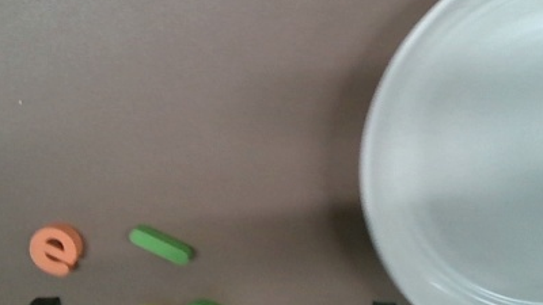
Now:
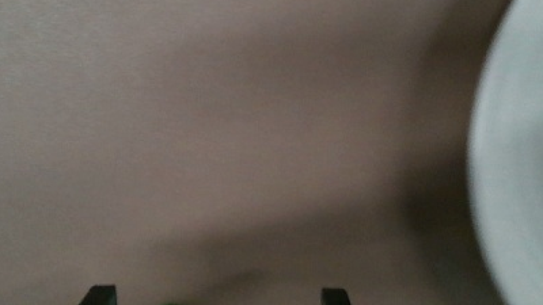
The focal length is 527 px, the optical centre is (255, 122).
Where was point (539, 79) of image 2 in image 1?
[426, 100]
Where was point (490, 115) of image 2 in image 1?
[381, 118]
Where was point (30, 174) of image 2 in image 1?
[60, 114]
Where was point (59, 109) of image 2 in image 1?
[88, 70]
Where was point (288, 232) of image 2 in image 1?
[238, 184]
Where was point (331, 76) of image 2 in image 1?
[283, 76]
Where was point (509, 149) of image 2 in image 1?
[399, 146]
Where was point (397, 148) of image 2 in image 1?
[323, 135]
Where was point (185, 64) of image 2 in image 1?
[181, 52]
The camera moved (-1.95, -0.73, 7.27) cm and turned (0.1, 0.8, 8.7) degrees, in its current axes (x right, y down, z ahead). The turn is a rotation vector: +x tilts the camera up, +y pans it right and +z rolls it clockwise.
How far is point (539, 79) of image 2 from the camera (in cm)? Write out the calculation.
Same point in image 1: (426, 100)
Lens distortion: small
Without the rotation = (426, 100) rotated by (-0.1, -0.8, -8.7) degrees = (413, 76)
Parallax in x = 413 - 539 = -126 px
Pixels from centre = 413 - 255 = 158 px
Depth = (focal length * move right - pixels from centre * move ahead) / parallax = (527 * (-1.95) - 158 * 7.27) / (-126) = (-1027.65 - 1148.66) / (-126) = -2176.31 / (-126) = 17.3 cm
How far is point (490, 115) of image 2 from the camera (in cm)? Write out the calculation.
Same point in image 1: (381, 118)
Lens distortion: small
Without the rotation = (381, 118) rotated by (-0.1, -0.8, -8.7) degrees = (371, 101)
Parallax in x = 371 - 490 = -119 px
Pixels from centre = 371 - 255 = 116 px
Depth = (focal length * move right - pixels from centre * move ahead) / parallax = (527 * (-1.95) - 116 * 7.27) / (-119) = (-1027.65 - 843.32) / (-119) = -1870.97 / (-119) = 15.7 cm
